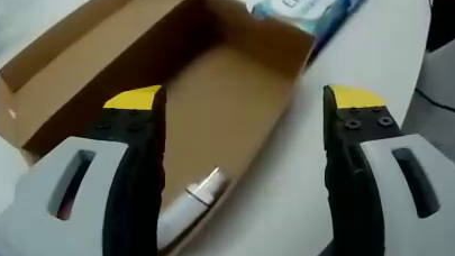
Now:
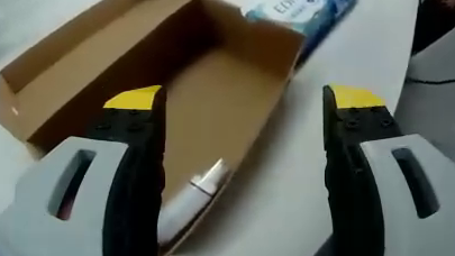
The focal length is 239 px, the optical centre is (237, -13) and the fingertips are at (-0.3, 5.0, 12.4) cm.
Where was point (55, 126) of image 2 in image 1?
[53, 128]
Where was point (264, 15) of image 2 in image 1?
[272, 10]
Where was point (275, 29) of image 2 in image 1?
[282, 28]
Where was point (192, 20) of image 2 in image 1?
[194, 15]
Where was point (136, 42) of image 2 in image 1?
[137, 37]
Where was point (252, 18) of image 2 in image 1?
[259, 14]
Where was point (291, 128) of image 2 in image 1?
[297, 131]
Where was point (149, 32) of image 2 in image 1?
[150, 27]
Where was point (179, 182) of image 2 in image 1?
[175, 190]
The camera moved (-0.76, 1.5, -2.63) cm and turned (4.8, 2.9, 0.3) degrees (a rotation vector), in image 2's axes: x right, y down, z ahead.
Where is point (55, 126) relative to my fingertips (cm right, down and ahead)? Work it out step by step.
Match in image 1: (53, 128)
Lens distortion: too large to triangulate
Depth by eye ≈ 14.1 cm
Right of the camera ≈ -16.7 cm
Down from the camera ≈ 12.8 cm
Offset = (right, down, depth) − fingertips = (-16.7, 12.8, 14.1) − (-0.3, 5.0, 12.4) = (-16.4, 7.8, 1.7) cm
Between the fingers? no
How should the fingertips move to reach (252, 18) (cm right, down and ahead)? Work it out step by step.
Match in image 1: (259, 14)
Lens distortion: small
Corrected for the turn = (259, 14) rotated by (-4.8, -2.9, -0.3) degrees = (247, 34)
Parallax in y = 34 − 18 = 16 px
Pixels from centre = 34 − (-13) = 47 px
Depth = (focal length × move down − pixels from centre × move ahead) / parallax = (239 × 1.5 − 47 × (-2.63)) / 16 = (358.5 − (-123.61)) / 16 = 482.11 / 16 = 30.1 cm
Right of the camera = (x − centre x) × depth / focal length = (252 − 237) × 30.1 / 239 = 1.9 cm
Down from the camera = (y − centre y) × depth / focal length = (18 − (-13)) × 30.1 / 239 = 3.9 cm
Offset = (right, down, depth) − fingertips = (1.9, 3.9, 30.1) − (-0.3, 5.0, 12.4) = (2.2, -1.1, 17.7) cm
Between the fingers? no
